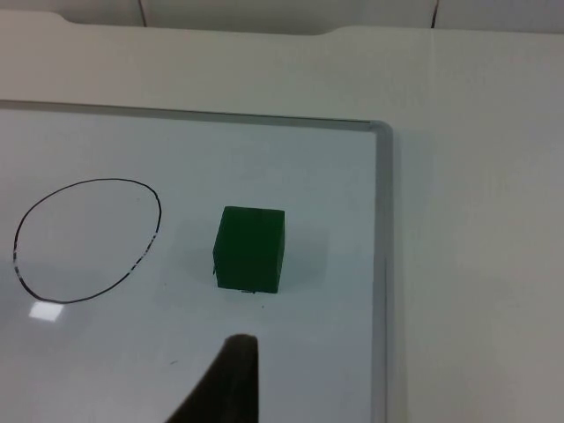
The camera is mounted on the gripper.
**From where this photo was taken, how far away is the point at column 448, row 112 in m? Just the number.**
0.580

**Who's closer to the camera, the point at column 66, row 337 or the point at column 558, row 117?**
point at column 66, row 337

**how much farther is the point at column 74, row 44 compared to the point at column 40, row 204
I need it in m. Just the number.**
0.195

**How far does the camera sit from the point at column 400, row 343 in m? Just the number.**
0.396

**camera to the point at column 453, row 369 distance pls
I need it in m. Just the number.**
0.381

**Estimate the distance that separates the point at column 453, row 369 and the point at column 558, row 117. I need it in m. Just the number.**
0.331

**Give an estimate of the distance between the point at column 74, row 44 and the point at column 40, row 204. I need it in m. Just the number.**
0.292

